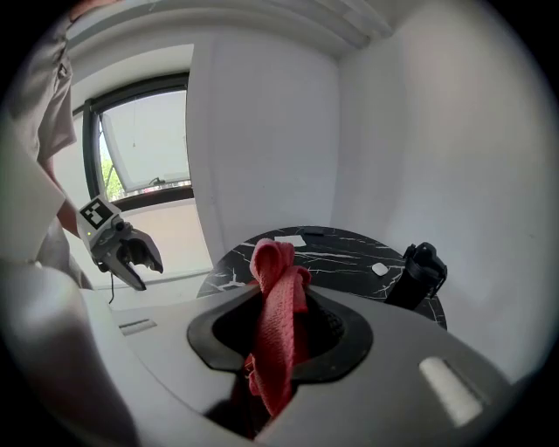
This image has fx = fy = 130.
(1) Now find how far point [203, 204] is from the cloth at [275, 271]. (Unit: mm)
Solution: 740 mm.
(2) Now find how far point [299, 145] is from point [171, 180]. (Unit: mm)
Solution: 1159 mm.
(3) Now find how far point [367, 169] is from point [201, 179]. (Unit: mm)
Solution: 994 mm.
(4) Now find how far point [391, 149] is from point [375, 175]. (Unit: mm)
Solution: 184 mm.
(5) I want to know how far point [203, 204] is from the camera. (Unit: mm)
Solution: 689 mm.
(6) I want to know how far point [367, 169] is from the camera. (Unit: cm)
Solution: 72.9 cm.
